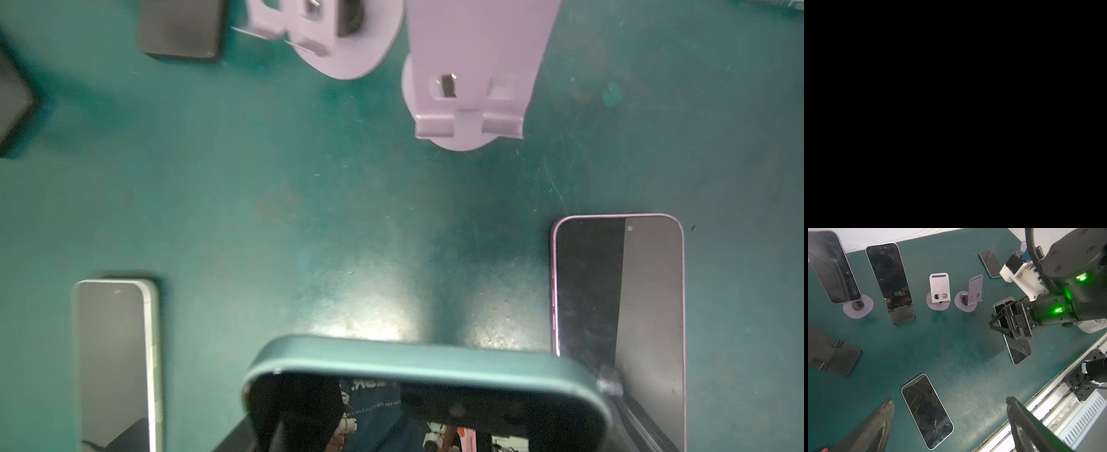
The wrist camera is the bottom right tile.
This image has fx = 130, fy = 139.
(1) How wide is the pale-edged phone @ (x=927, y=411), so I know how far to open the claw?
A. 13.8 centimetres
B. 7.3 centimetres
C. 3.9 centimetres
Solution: B
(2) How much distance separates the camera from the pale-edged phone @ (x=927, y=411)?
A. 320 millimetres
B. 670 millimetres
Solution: A
